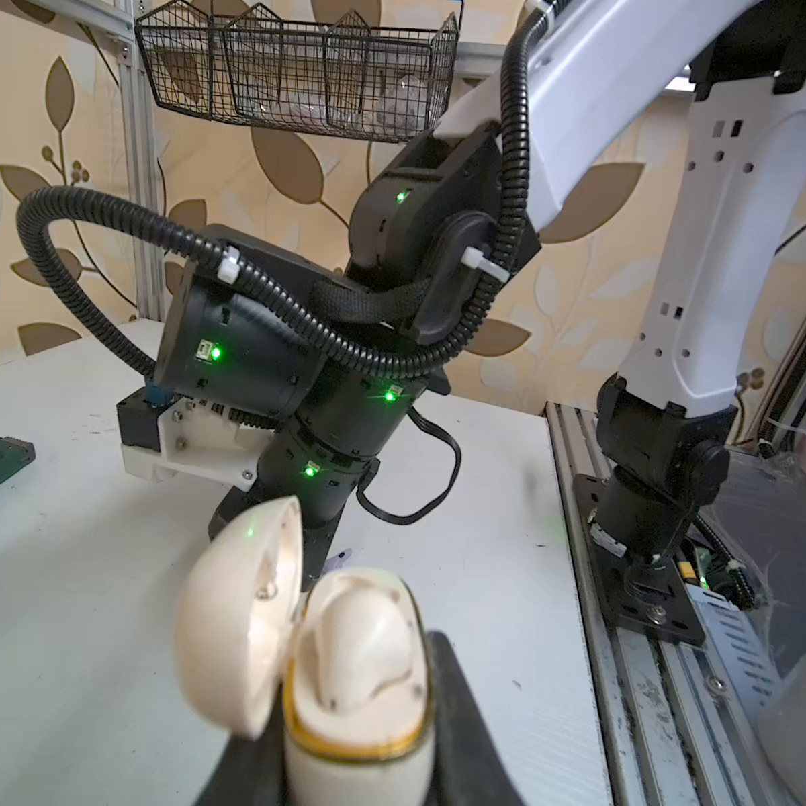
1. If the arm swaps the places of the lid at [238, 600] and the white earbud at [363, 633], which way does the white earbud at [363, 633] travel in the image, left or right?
left
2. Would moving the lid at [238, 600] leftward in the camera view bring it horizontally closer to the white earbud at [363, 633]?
no
